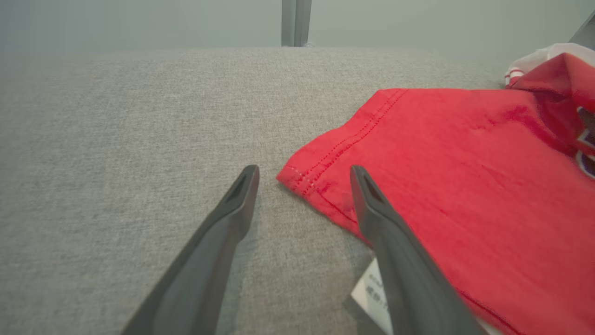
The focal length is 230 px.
What distance separates the grey post at (292, 22) from the camera?
Answer:
0.535m.
What distance is the garment at (301, 178) from the camera at?
Answer:
0.114m.
Which one is more in the foreground, the spot at pixel (349, 300) or the spot at pixel (429, 122)?
Answer:
The spot at pixel (349, 300).
